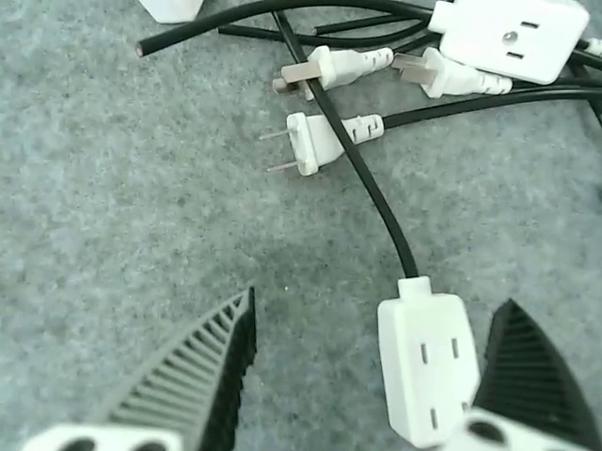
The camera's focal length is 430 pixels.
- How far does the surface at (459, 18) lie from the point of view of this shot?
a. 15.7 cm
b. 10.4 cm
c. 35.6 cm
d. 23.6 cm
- a
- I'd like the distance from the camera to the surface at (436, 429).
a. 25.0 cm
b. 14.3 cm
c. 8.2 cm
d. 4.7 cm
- b
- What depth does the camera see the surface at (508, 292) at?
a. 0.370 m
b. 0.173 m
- b
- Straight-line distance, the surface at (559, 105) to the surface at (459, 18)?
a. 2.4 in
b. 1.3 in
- a
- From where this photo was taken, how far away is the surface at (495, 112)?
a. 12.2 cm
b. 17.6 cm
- b
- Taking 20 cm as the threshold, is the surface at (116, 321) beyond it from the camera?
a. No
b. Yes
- a
